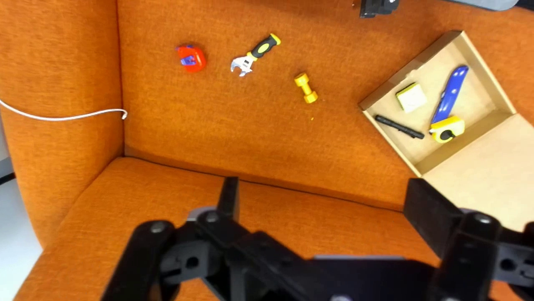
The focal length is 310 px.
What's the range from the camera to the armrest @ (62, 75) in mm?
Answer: 677
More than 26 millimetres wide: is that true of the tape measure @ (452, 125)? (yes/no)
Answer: yes
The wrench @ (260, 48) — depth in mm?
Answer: 703
